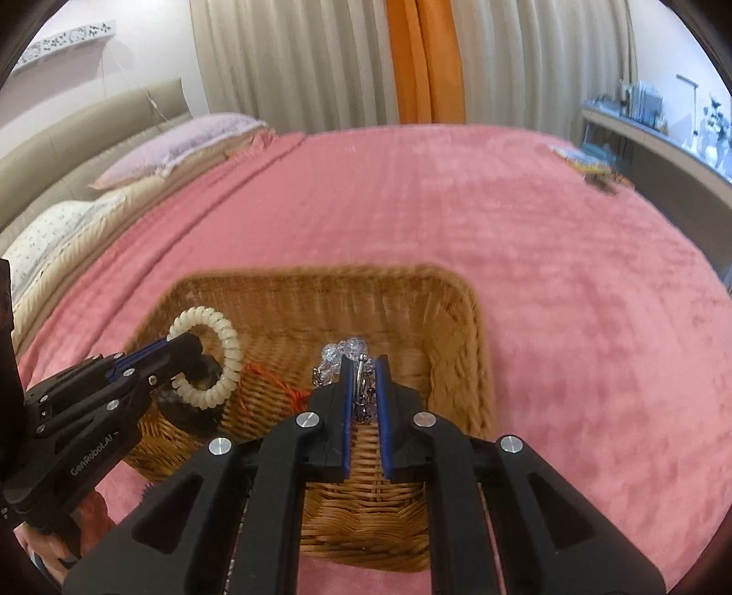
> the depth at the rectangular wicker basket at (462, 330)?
I'd say 6.6 inches.
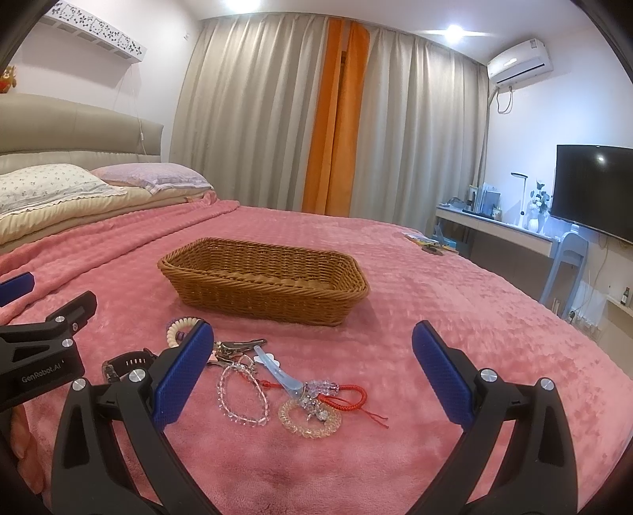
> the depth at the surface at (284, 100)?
I'd say 73.1 inches.
